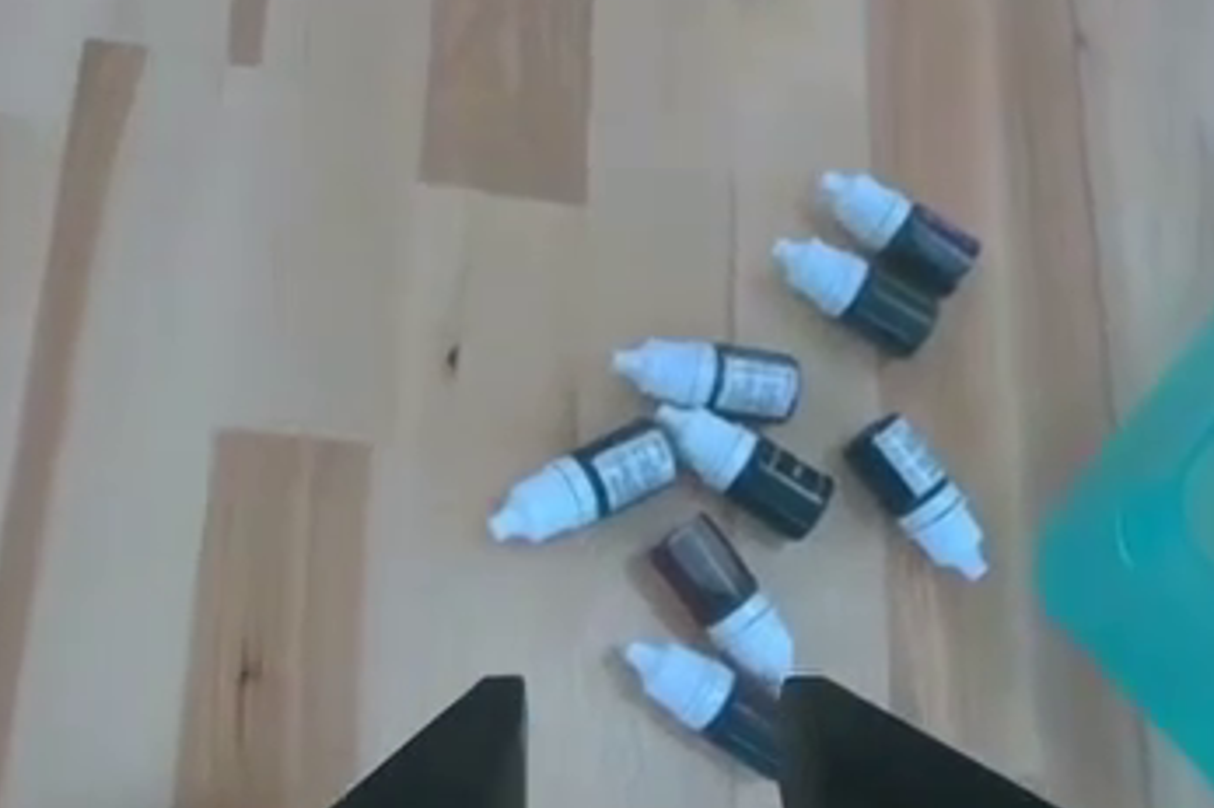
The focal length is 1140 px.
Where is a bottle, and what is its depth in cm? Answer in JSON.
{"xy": [739, 463], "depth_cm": 28.7}
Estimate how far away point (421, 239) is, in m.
0.298
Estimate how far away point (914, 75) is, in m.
0.351
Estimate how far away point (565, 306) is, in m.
0.303
